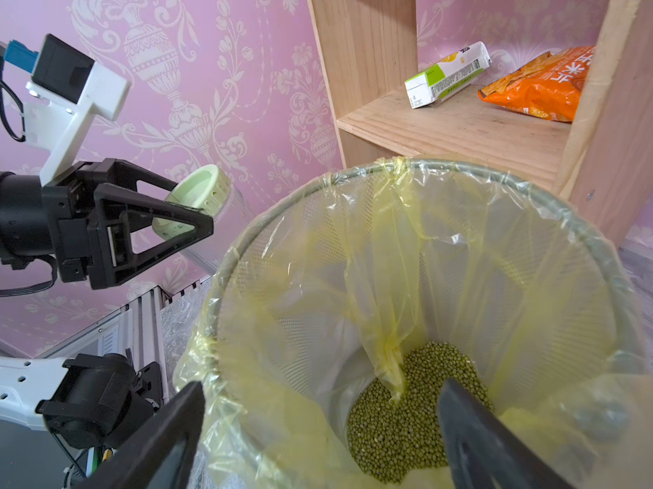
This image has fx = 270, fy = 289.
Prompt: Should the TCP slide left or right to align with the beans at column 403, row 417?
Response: Should be right.

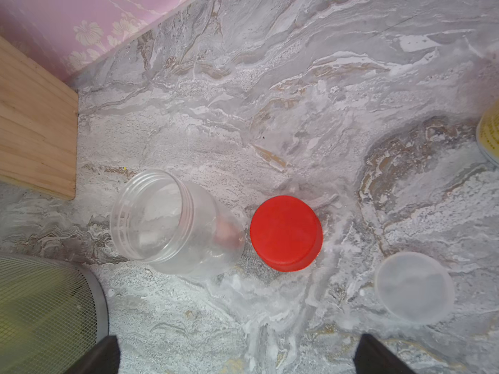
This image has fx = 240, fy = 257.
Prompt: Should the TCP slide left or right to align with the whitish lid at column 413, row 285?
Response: Should be right.

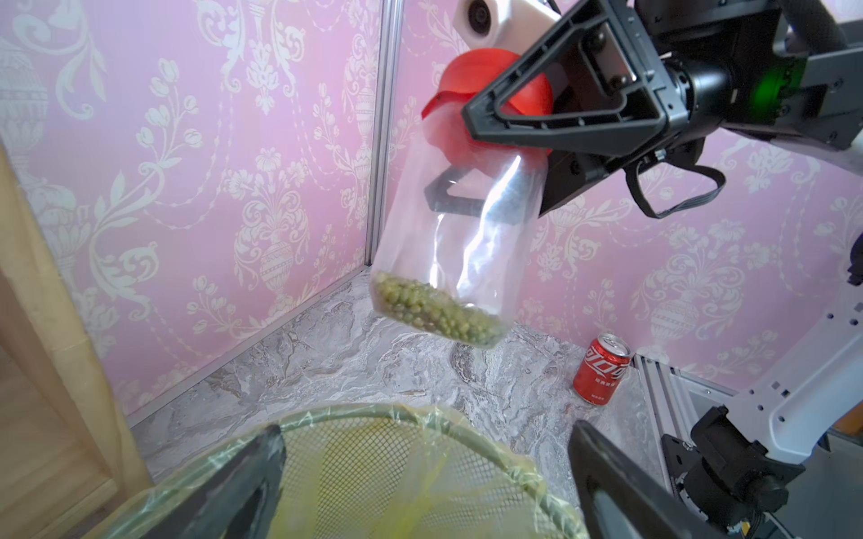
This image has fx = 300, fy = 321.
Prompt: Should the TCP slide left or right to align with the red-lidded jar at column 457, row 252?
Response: Should be right.

